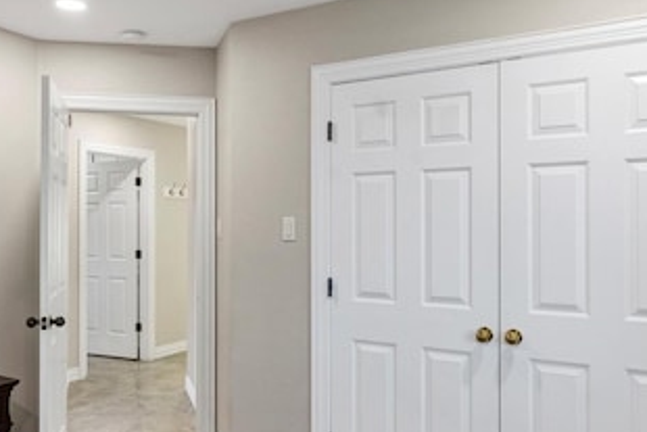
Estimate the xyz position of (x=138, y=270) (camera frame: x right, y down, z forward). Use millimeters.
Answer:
(-1845, 537, 5898)

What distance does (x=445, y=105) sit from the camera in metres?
2.75

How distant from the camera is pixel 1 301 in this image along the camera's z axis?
3182 millimetres

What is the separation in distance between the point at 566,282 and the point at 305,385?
126 cm

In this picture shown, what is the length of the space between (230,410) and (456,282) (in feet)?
4.51

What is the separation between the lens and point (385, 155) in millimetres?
2861

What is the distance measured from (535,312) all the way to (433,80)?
1053 mm

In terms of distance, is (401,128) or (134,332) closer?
(401,128)

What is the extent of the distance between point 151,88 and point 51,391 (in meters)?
1.77

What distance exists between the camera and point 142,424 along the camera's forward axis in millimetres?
4058

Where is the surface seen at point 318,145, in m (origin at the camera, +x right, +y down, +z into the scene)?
(-0.04, -0.34, 2.98)

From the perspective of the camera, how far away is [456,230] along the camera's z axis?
273 centimetres

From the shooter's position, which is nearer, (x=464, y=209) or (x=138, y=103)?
(x=464, y=209)

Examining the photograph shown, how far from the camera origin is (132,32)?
3300mm

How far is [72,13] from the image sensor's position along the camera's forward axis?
2971 millimetres

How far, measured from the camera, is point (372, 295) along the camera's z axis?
9.45 ft

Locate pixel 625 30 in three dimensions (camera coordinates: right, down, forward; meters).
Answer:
(1.08, -0.68, 2.45)

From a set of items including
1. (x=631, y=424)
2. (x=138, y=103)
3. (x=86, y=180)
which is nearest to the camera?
(x=631, y=424)

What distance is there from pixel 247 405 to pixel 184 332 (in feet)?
11.1

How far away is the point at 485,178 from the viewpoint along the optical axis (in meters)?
2.67

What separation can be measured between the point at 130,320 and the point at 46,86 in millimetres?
3547

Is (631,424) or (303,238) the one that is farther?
(303,238)

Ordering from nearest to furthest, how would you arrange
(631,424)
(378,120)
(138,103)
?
(631,424)
(378,120)
(138,103)
